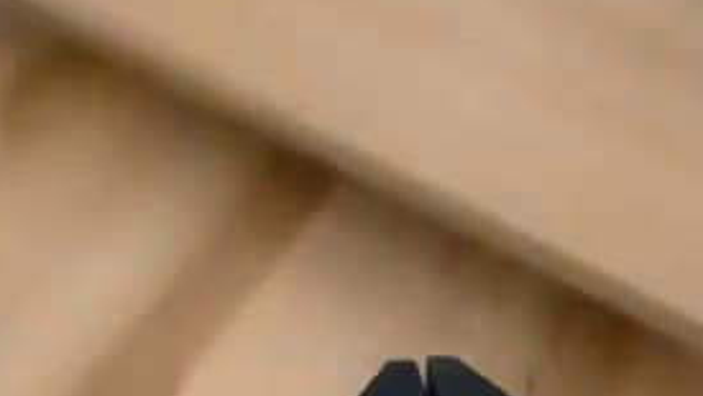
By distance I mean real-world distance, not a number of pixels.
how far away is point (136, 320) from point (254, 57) 101 mm
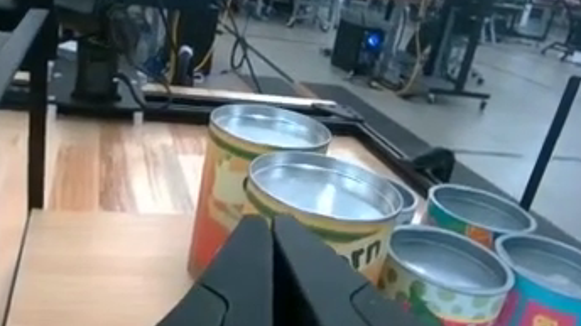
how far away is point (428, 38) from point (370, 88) 636 mm
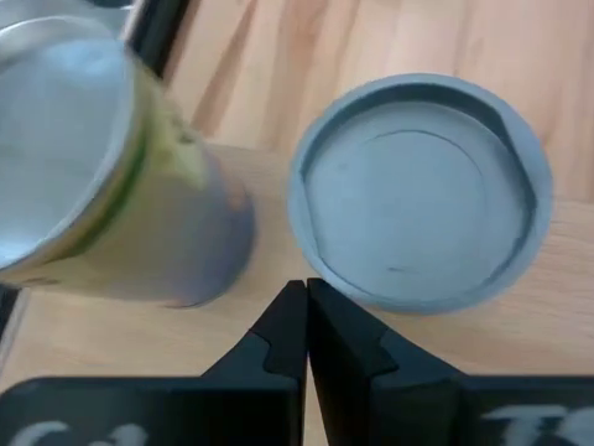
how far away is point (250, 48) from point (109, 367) 178 mm
